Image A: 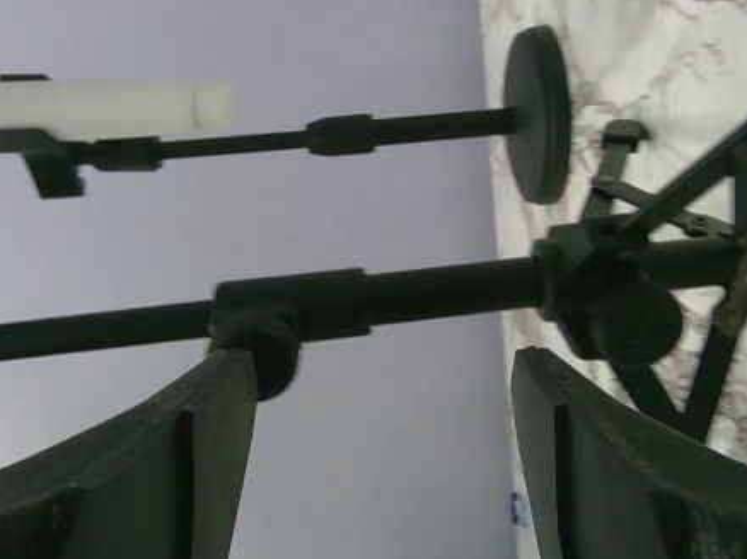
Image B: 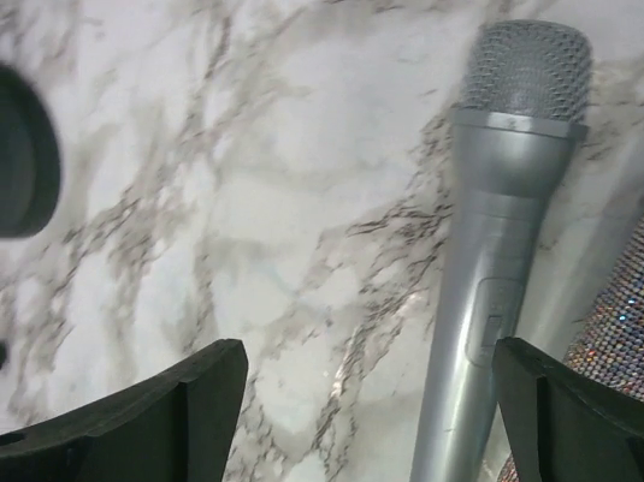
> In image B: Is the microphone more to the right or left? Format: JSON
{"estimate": "right"}
